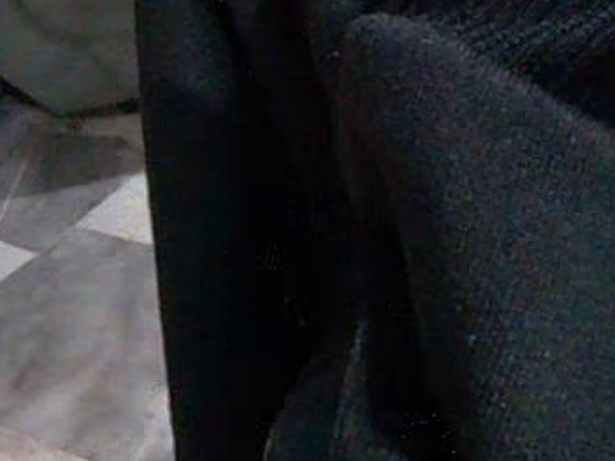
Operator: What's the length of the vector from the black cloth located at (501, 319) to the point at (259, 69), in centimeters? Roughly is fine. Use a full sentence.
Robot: The distance of the black cloth located at (501, 319) from the point at (259, 69) is about 6 cm.
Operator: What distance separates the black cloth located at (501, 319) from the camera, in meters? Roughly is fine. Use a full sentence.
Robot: The range from the camera to the black cloth located at (501, 319) is 0.05 m.
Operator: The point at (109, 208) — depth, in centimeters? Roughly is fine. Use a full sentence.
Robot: The distance from the camera to the point at (109, 208) is 111 cm.
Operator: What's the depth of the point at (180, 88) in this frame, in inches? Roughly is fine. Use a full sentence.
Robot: Seen from the camera, the point at (180, 88) lies at a depth of 4 in.
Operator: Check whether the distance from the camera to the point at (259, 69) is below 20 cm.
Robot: Yes
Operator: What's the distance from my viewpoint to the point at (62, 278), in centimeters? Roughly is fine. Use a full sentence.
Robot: The distance between the lens and the point at (62, 278) is 107 cm.
